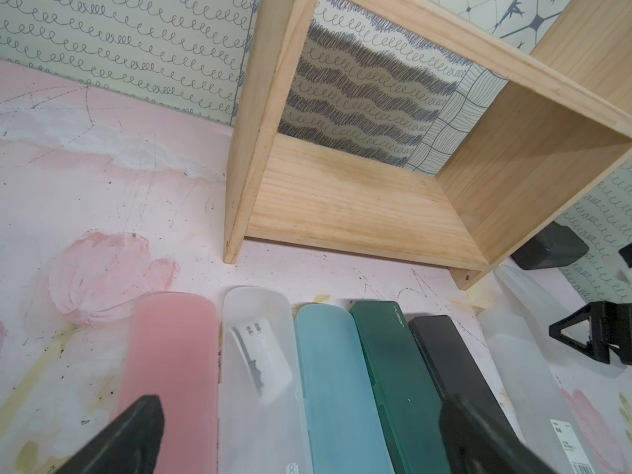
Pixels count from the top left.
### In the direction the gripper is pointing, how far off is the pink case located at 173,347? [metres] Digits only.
0.134

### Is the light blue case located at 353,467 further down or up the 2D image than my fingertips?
down

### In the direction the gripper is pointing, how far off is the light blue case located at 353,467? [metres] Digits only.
0.084

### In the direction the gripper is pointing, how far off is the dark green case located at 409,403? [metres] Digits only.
0.139

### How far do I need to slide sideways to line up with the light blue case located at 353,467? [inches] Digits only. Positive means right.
1.7

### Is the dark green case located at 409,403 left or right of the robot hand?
right

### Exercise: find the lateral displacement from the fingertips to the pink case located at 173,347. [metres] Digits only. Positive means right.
-0.114

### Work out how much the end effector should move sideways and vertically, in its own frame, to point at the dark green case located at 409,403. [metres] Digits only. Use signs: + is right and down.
(0.110, 0.186)

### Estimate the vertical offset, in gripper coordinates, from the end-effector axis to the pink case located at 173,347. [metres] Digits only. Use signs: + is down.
0.109

